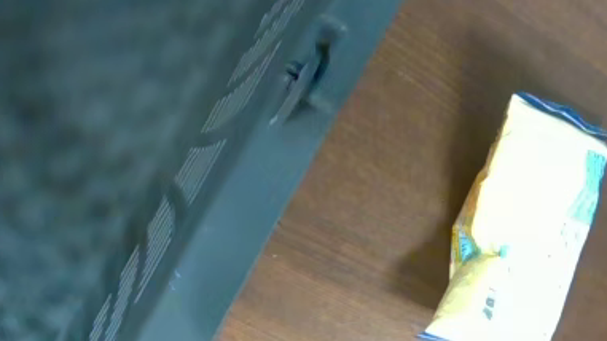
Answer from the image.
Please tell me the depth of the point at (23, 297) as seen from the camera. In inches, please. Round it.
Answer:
14in.
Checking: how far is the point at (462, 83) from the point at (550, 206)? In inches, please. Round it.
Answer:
5in.
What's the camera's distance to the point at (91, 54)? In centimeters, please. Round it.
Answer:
37cm.
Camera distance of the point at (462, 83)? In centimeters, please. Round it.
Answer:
44cm.
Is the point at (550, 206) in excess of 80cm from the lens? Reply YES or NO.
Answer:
NO.
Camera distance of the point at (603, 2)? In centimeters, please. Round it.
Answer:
47cm.
